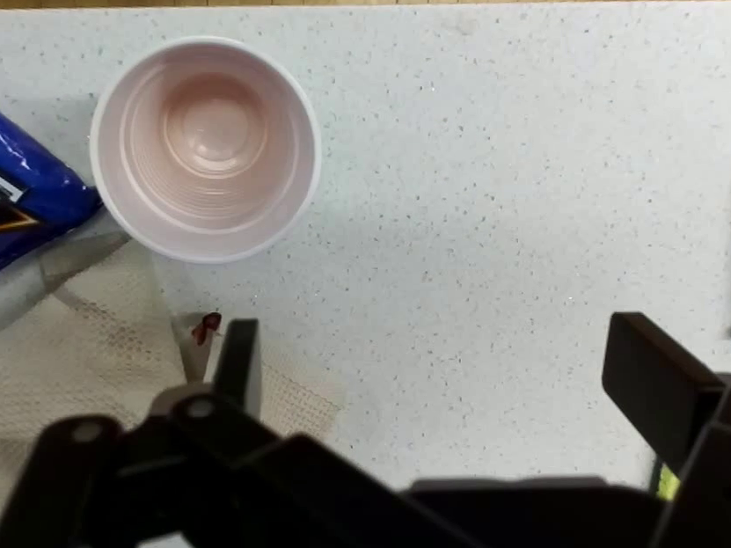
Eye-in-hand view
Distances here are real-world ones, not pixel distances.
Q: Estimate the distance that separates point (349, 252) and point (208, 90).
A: About 0.14 m.
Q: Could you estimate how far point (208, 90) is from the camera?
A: About 0.35 m.
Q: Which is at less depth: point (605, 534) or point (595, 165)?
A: Point (605, 534).
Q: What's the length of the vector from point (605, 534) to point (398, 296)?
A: About 0.35 m.
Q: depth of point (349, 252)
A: About 0.42 m.
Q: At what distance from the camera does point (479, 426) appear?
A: About 0.49 m.
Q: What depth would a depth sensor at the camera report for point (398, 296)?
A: About 0.44 m.
